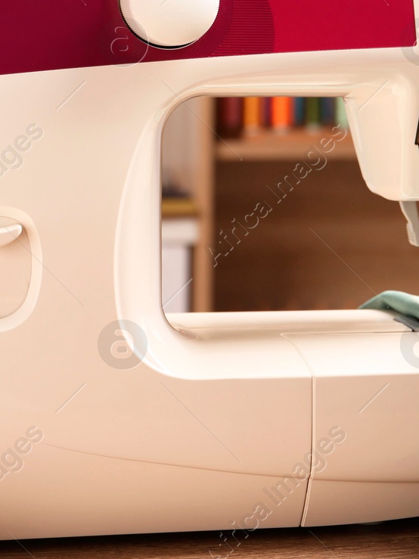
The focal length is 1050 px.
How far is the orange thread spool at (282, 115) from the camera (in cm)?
254.5
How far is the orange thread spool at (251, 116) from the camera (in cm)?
252.7
